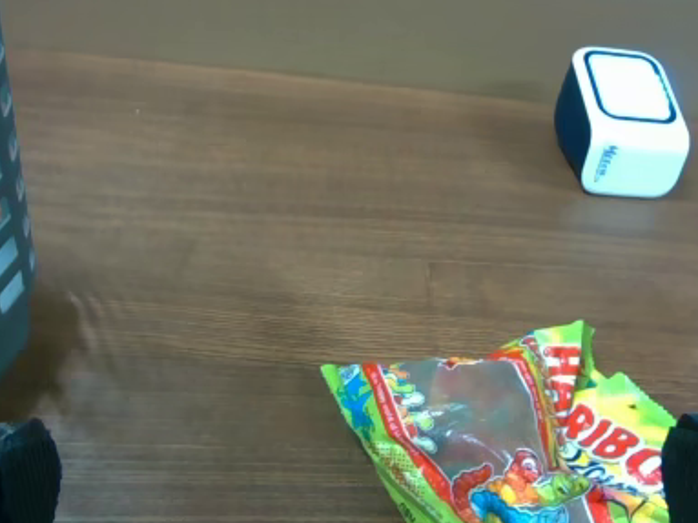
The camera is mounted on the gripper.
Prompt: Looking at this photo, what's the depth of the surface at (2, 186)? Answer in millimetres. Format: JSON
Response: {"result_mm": 265}

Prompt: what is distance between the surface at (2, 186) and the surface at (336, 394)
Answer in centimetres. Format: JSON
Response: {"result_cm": 18.3}

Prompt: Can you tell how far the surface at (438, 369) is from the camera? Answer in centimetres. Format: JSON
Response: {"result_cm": 30.4}

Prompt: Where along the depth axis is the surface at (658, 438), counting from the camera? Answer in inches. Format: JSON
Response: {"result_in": 11.1}

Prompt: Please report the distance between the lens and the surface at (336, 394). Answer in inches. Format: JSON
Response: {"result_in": 12.0}

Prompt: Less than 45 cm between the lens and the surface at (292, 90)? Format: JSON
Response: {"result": false}

